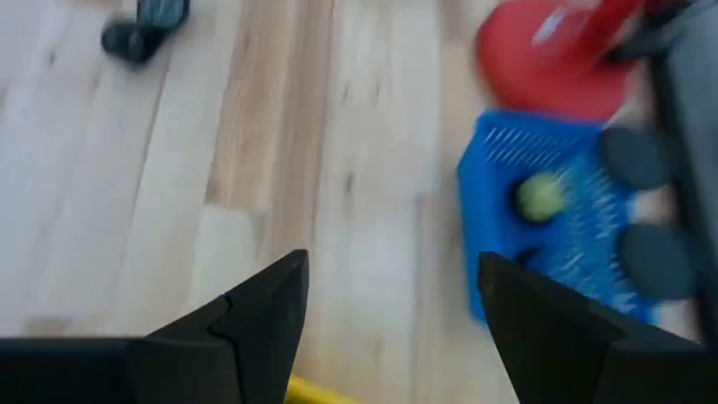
### which of the point at x=297, y=321 and the point at x=675, y=299 does the camera see from farther away
[A] the point at x=675, y=299 [B] the point at x=297, y=321
A

### Which of the point at x=281, y=177 and the point at x=445, y=71 is at the front, depth-wise?
[A] the point at x=281, y=177 [B] the point at x=445, y=71
A

### Find the distance between the point at x=675, y=299 and the point at x=149, y=250.
[A] 30.7 cm [B] 79.3 cm [C] 19.1 cm [D] 49.3 cm
A

### how much further is the point at x=349, y=20 than the point at x=149, y=250 from the cam
[A] 14.8 cm [B] 2.3 cm [C] 7.9 cm [D] 4.3 cm
C

### For this image, determine the depth of the point at x=527, y=81.
[A] 56.7 cm [B] 30.7 cm
B

